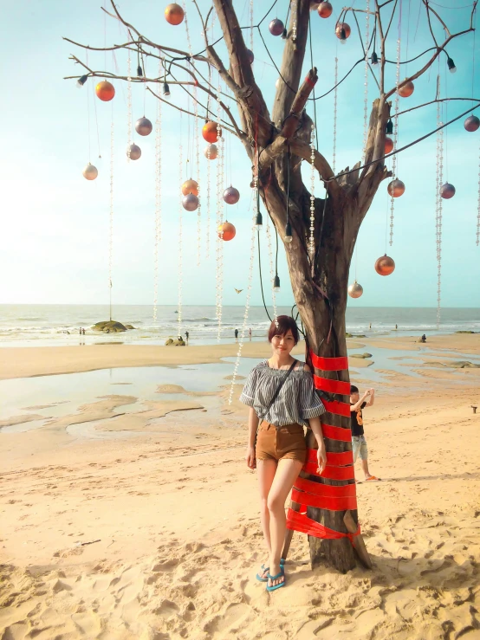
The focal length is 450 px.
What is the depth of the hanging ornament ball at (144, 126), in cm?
414.5
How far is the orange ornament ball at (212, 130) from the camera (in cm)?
372.7
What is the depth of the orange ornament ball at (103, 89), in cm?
389.5
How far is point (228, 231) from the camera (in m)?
3.928
